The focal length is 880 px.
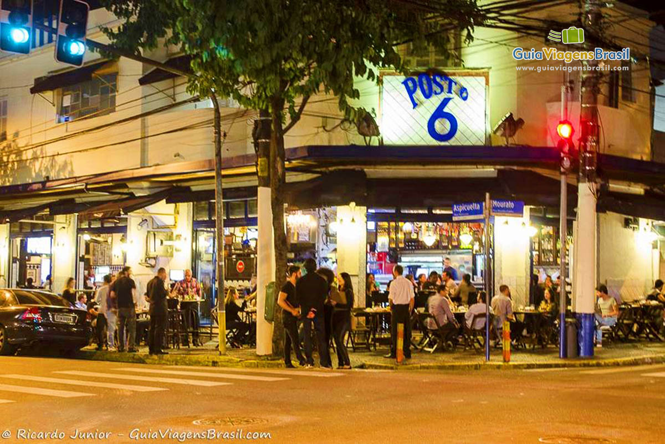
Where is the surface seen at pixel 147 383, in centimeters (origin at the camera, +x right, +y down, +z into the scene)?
(-281, 245, 1340)

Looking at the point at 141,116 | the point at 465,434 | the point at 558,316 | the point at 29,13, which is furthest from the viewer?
the point at 141,116

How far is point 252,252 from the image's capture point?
25156 mm

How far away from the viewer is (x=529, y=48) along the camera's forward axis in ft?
77.7

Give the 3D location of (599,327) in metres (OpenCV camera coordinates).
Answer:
(6.47, 2.54, 21.39)

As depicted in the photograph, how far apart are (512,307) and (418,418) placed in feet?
43.3

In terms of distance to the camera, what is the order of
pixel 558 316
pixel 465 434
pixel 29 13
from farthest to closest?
pixel 558 316
pixel 29 13
pixel 465 434

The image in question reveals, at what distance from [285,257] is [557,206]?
27.8 feet

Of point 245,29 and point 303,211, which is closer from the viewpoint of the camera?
point 245,29

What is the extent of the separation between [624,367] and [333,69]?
8.21m

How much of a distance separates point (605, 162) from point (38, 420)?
16.8 m

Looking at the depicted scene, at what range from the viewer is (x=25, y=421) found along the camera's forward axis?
9773mm

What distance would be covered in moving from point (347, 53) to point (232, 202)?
10.6 m

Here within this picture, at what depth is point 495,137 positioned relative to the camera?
23.2 m

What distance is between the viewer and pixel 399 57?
1764cm

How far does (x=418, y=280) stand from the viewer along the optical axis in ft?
79.2

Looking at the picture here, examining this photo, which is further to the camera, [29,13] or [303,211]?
[303,211]

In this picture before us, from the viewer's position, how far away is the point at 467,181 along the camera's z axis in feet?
77.3

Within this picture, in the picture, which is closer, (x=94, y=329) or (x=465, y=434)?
(x=465, y=434)

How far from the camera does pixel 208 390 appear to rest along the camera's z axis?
12406 millimetres

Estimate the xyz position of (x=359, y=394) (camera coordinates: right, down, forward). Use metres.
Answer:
(0.36, 2.31, 11.85)

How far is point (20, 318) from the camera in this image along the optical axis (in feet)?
62.8

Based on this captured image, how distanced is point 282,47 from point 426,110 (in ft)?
26.1
